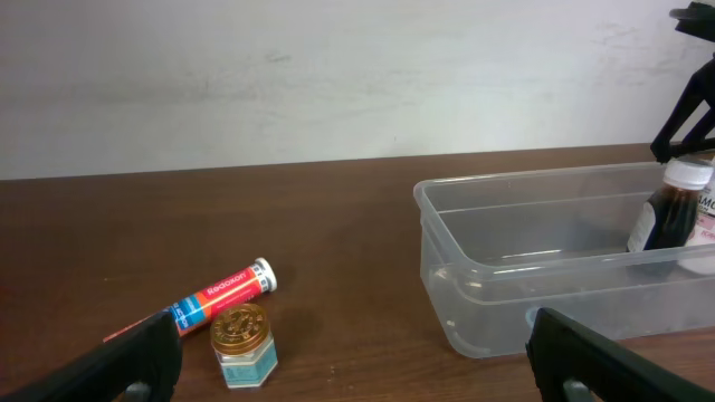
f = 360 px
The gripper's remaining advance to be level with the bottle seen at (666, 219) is 217 millimeters.
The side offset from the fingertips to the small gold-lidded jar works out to 78 millimeters to the left.
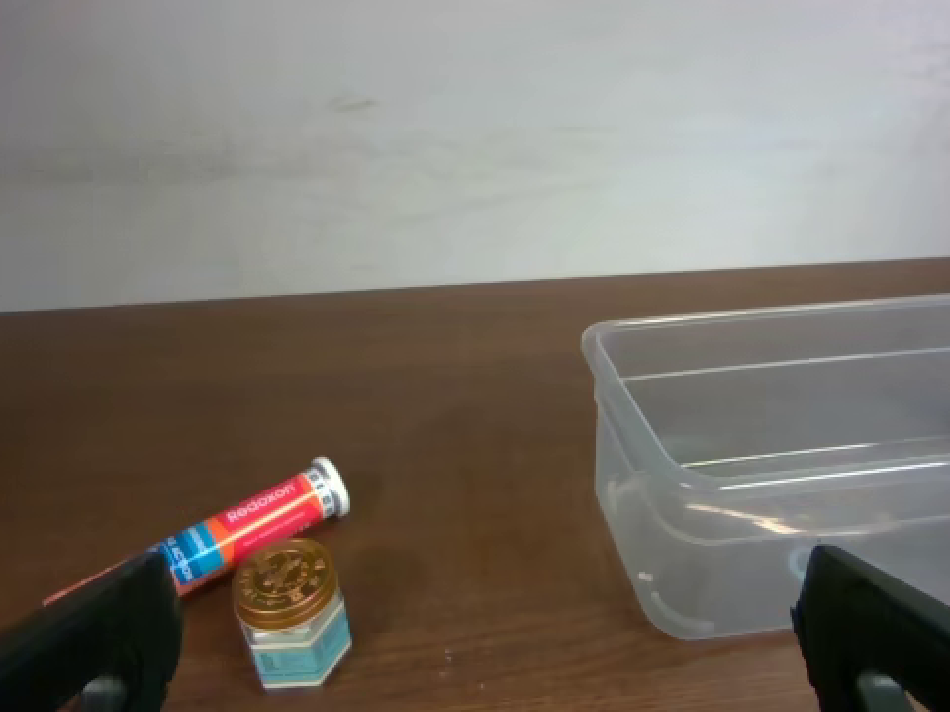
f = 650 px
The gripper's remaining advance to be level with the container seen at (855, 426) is 256 millimeters.
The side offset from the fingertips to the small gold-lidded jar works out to 78 millimeters to the left.
